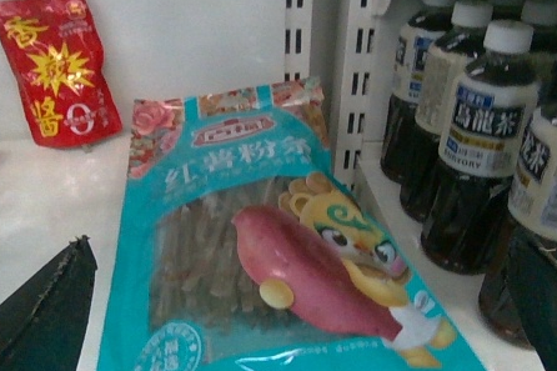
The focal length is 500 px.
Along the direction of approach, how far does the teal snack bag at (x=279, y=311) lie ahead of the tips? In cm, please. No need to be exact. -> ~12 cm
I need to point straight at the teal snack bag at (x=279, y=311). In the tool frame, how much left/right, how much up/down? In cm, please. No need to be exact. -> 1 cm to the right, then 15 cm down
